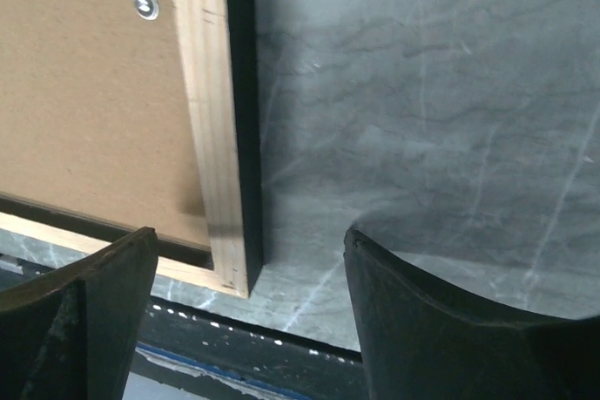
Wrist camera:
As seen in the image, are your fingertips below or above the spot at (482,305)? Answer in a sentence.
The fingertips appear above the spot at (482,305) in the image.
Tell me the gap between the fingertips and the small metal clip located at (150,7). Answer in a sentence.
From the fingertips, the distance to the small metal clip located at (150,7) comes to 86 mm.
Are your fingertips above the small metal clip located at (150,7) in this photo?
No.
